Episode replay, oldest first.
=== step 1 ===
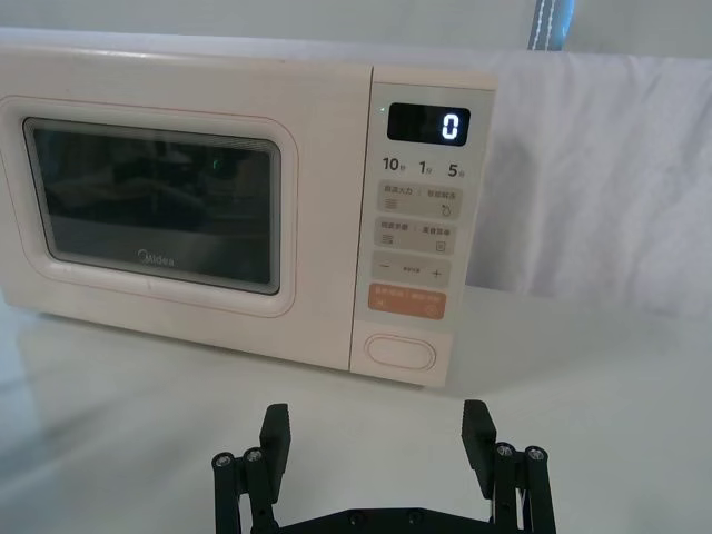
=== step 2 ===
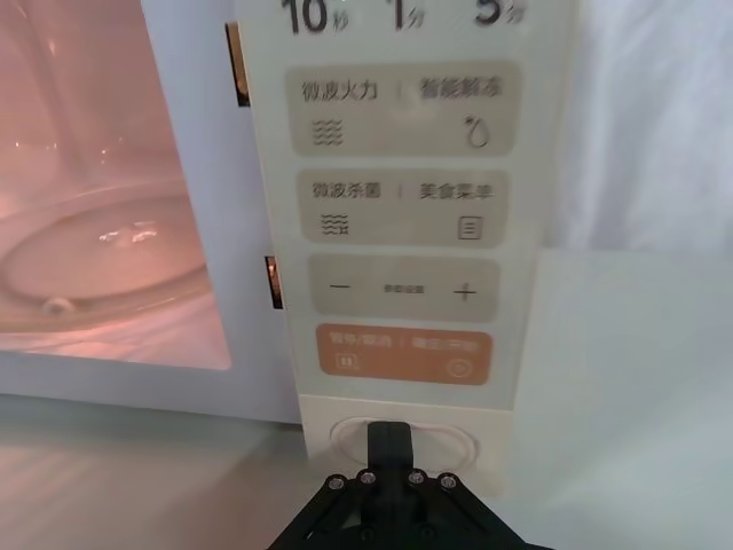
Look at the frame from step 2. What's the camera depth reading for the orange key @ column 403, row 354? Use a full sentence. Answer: The distance from the camera to the orange key @ column 403, row 354 comes out to 155 millimetres.
